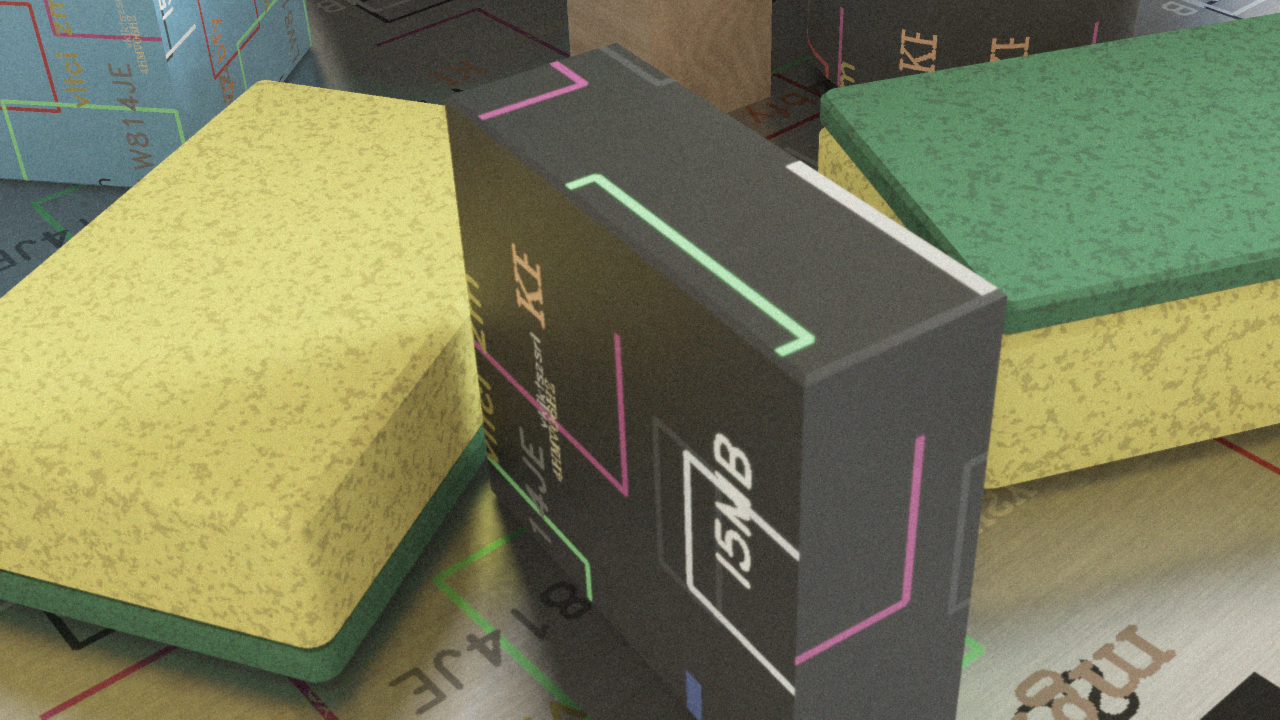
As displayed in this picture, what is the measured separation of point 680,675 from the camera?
0.217 m

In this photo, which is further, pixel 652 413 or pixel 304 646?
pixel 304 646

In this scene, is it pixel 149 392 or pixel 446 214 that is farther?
pixel 446 214

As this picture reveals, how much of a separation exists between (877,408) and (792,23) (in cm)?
24.1

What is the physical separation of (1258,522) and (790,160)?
0.339 feet

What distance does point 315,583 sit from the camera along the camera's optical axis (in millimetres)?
215

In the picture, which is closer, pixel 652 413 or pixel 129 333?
pixel 652 413

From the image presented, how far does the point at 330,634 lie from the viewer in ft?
0.727

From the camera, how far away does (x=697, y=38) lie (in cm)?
34.3

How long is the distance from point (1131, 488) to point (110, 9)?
0.695 ft

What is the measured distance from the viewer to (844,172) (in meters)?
0.280

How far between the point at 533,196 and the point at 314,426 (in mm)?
48

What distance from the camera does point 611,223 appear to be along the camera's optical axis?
0.187 meters

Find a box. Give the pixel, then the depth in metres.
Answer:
[725,393], 0.177 metres

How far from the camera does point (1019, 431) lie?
24.6 centimetres

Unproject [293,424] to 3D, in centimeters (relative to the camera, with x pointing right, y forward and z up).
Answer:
(-4.8, 22.3, -0.9)

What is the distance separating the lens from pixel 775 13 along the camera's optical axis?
0.400 meters

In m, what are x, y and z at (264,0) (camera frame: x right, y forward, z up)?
(-0.085, 0.363, 0.082)
